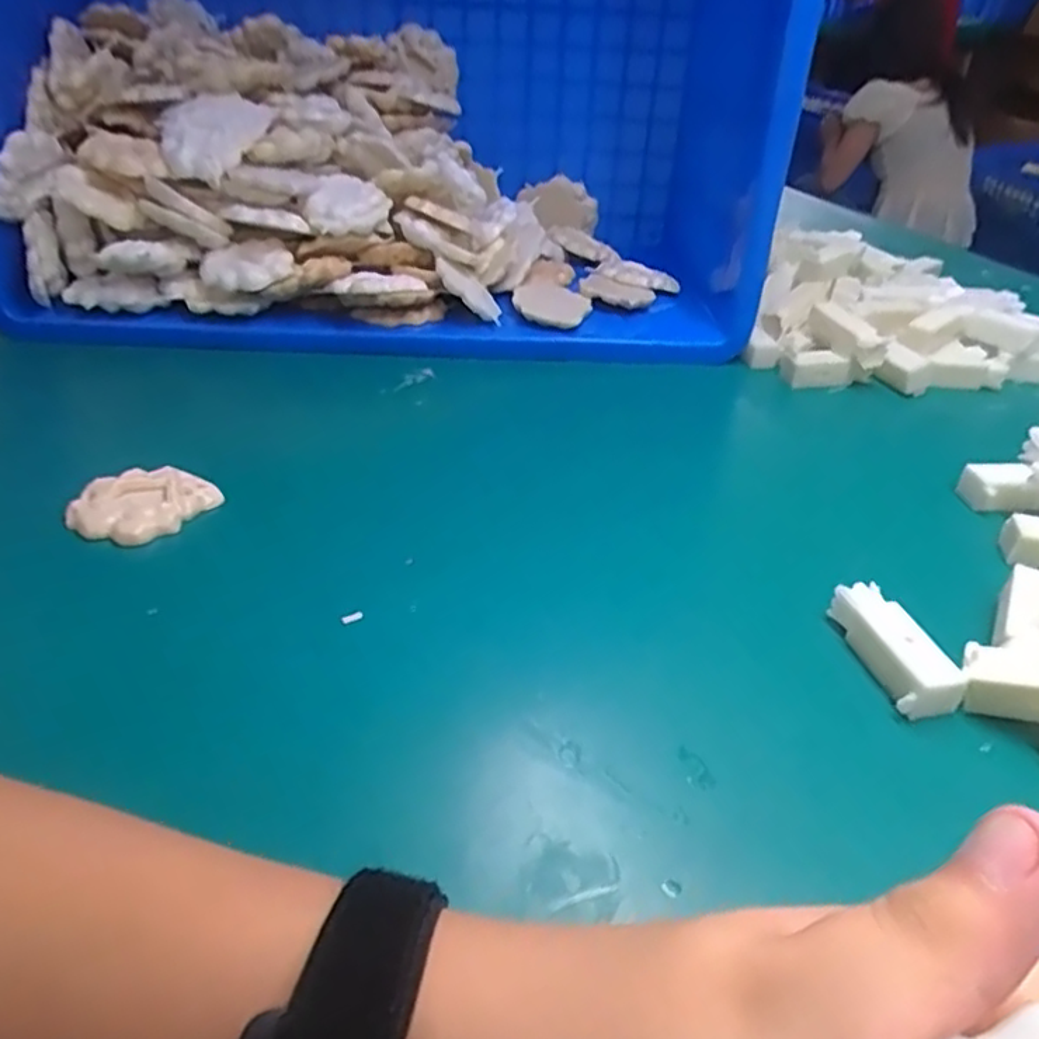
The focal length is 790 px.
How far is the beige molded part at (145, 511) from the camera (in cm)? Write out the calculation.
Edge pixels: (65, 526), (215, 485)
Actual size ≈ 7.7 cm
Apparent size = √((215 − 65)² + (526 − 485)²) = 156 px
Distance from the camera = focal length × actual size ÷ apparent size = 790 × 7.7 ÷ 156 = 39.0 cm
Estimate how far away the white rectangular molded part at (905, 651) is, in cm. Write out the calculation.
Edge pixels: (835, 588), (952, 712)
Actual size ≈ 7.1 cm
Apparent size = √((952 − 835)² + (712 − 588)²) = 170 px
Distance from the camera = focal length × actual size ÷ apparent size = 790 × 7.1 ÷ 170 = 33.0 cm
